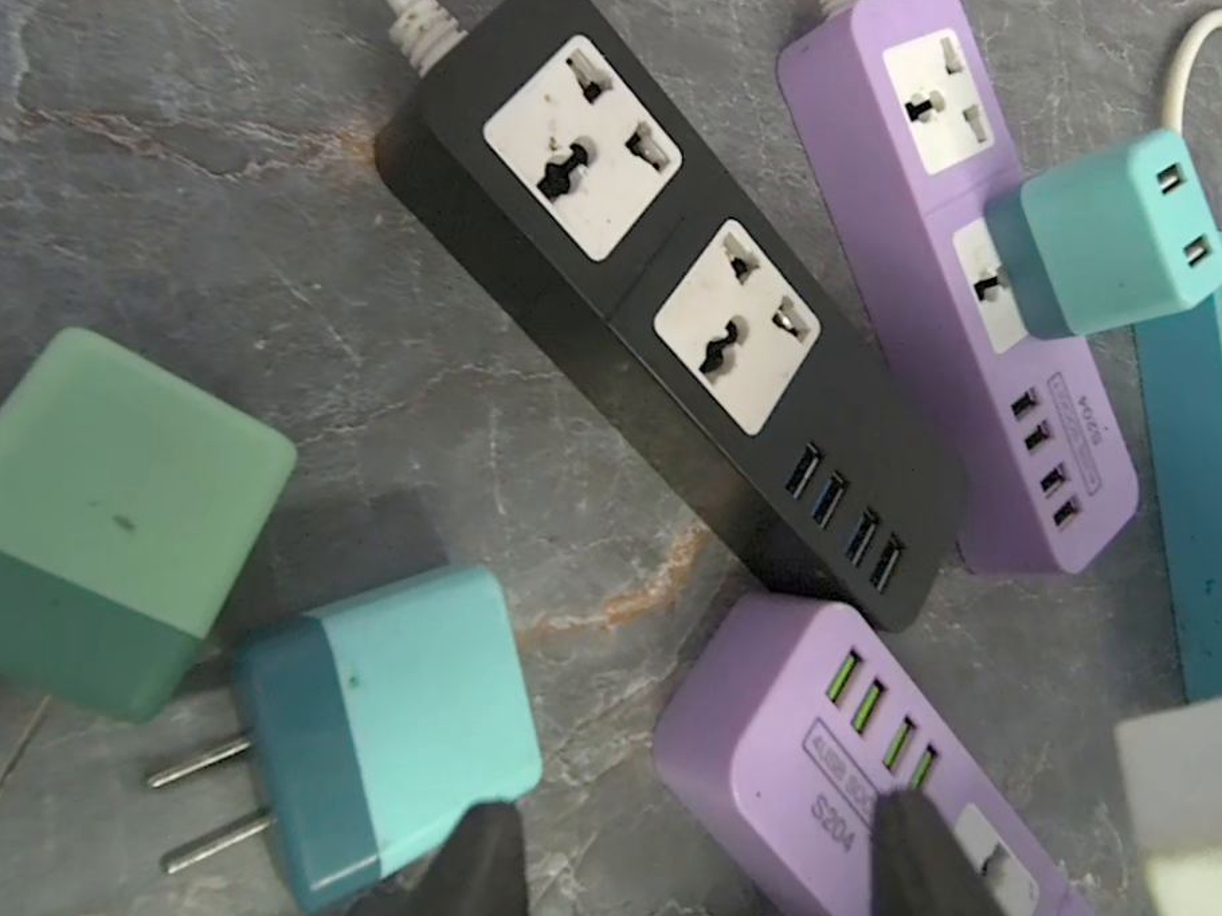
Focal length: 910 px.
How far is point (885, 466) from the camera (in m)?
0.219
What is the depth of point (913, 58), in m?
0.248
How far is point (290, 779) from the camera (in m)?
0.145
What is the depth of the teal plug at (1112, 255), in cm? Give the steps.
Real span ≈ 4.1 cm
Edge pixels: (1077, 159), (1137, 321)
Span in pixels = √((1137 - 1077)² + (321 - 159)²) = 173 px
Distance from the camera = focal length × real span / span in pixels = 910 × 4.1 / 173 = 21.6 cm
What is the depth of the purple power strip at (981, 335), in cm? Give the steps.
Real span ≈ 15.5 cm
Edge pixels: (855, 2), (1071, 571)
Span in pixels = √((1071 - 855)² + (571 - 2)²) = 609 px
Distance from the camera = focal length × real span / span in pixels = 910 × 15.5 / 609 = 23.2 cm
